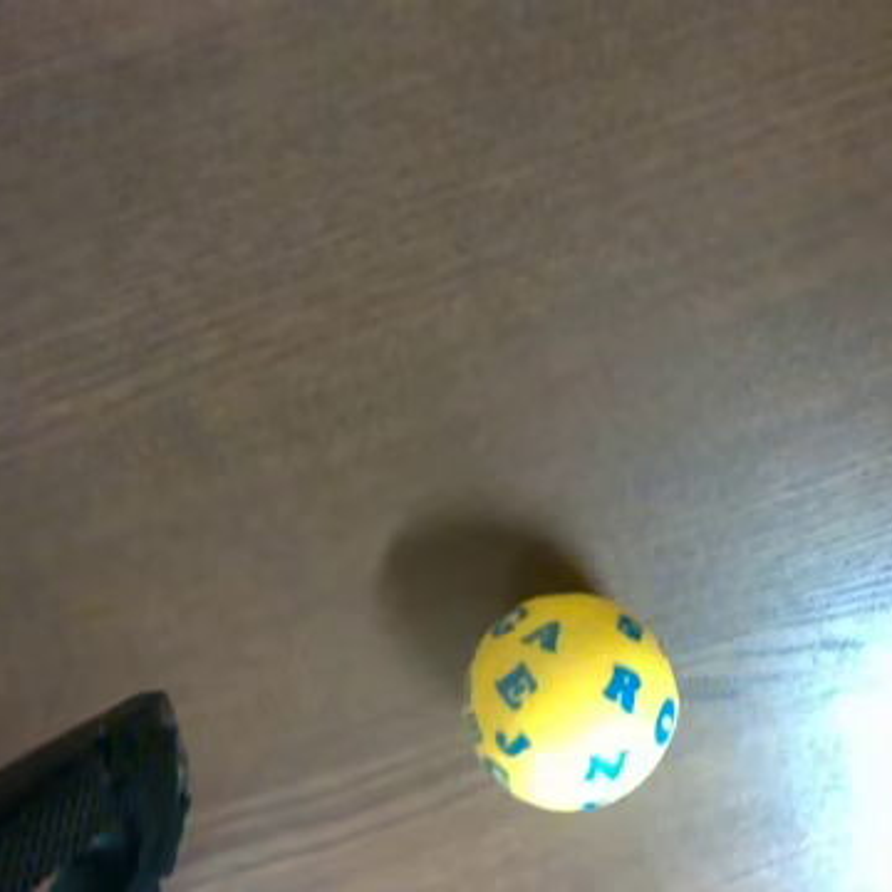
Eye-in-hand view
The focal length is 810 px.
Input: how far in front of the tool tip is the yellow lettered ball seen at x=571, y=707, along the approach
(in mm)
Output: Approx. 104 mm.
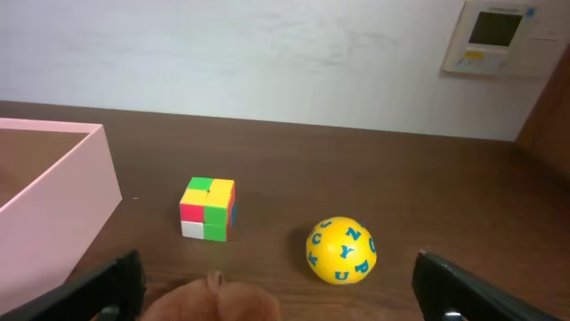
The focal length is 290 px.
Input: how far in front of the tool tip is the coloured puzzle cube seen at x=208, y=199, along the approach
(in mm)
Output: Approx. 186 mm.
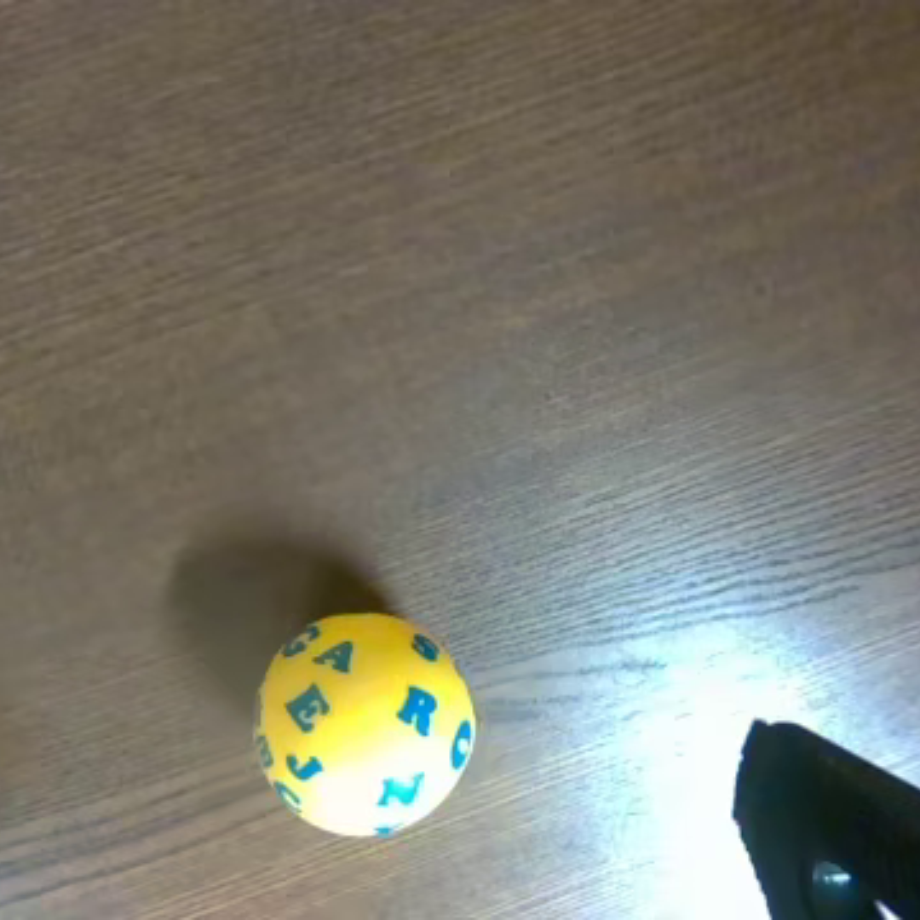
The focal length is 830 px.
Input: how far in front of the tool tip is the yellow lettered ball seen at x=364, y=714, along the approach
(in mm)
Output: Approx. 106 mm.
